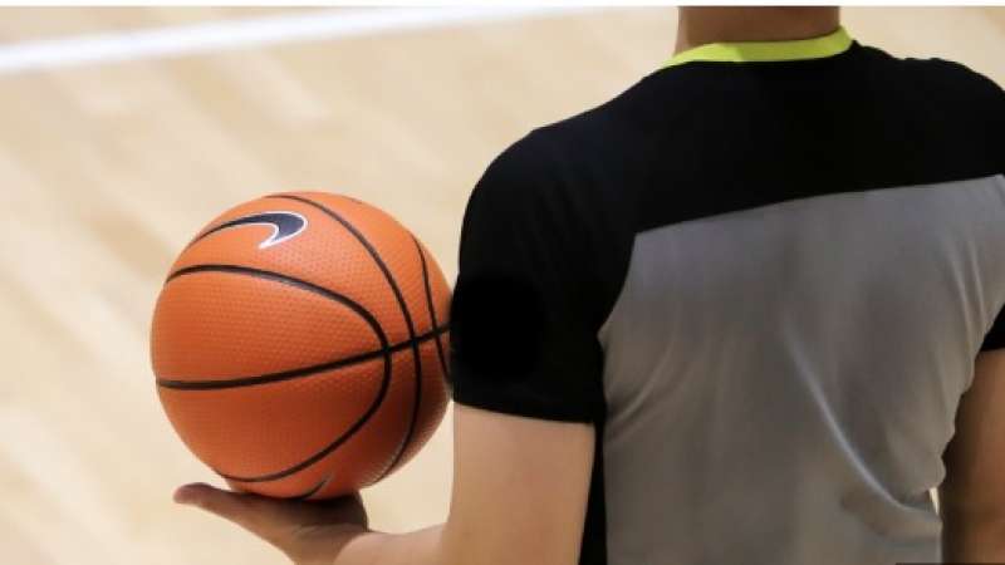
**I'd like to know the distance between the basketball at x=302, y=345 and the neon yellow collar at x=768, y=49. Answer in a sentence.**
The direct distance between the basketball at x=302, y=345 and the neon yellow collar at x=768, y=49 works out to 51 cm.

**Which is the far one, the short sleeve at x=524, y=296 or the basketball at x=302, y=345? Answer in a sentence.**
Out of the short sleeve at x=524, y=296 and the basketball at x=302, y=345, the one further from the camera is the basketball.

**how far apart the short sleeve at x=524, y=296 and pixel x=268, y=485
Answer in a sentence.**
distance from the short sleeve at x=524, y=296 to pixel x=268, y=485 is roughly 45 cm

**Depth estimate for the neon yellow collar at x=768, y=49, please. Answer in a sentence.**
From where the picture was taken, the neon yellow collar at x=768, y=49 is about 149 cm away.

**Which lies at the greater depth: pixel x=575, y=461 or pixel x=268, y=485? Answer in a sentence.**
Comparing how far pixel x=575, y=461 and pixel x=268, y=485 are from the camera, the farther is pixel x=268, y=485.

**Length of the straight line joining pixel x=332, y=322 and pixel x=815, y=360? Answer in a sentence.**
In the real scene, pixel x=332, y=322 and pixel x=815, y=360 are separated by 46 cm, point to point.

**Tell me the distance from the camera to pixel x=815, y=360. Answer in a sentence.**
By my estimate, pixel x=815, y=360 is 153 cm from the camera.

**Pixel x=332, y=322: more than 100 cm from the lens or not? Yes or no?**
yes

